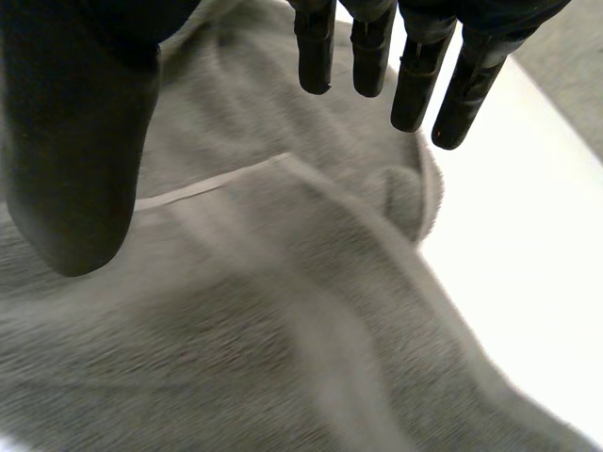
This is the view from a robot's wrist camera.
Checking: how far is point (489,135) from my camera right now, in millimetres?
482 mm, roughly.
Checking: how far is point (545,68) from my camera right now, in millimetres?
676 mm, roughly.
Checking: how far is point (548,223) from my camera right now, in millimetres?
425 mm, roughly.
Checking: how far is point (546,72) from my camera right now, in millimetres?
676 mm, roughly.
Checking: how far is point (487,145) from my camera right now, in millimetres?
465 mm, roughly.
